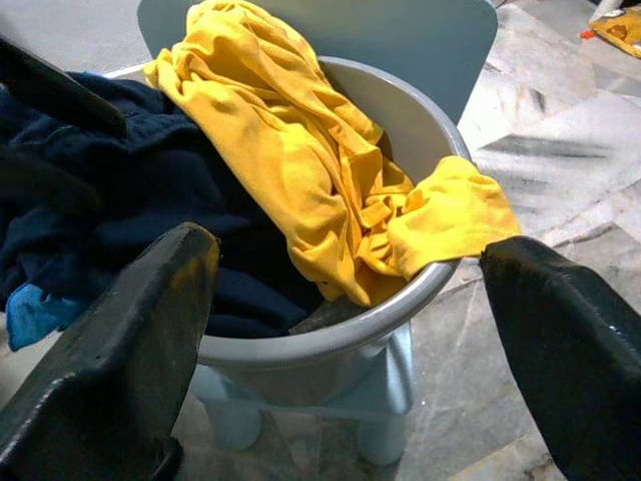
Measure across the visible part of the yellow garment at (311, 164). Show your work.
Physical span: about 26.3 cm
Edges: (161, 51), (437, 260)
Span in pixels = sqrt((437 - 161)^2 + (260 - 51)^2) = 346 px
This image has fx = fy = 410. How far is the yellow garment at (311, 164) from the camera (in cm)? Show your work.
Depth = focal length * physical span / span in pixels = 410 * 26.3 / 346 = 31.2 cm
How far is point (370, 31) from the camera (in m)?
0.41
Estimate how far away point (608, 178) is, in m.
1.08
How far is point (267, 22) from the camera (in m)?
0.36
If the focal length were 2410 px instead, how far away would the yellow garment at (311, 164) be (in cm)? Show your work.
Depth = focal length * physical span / span in pixels = 2410 * 26.3 / 346 = 183.2 cm
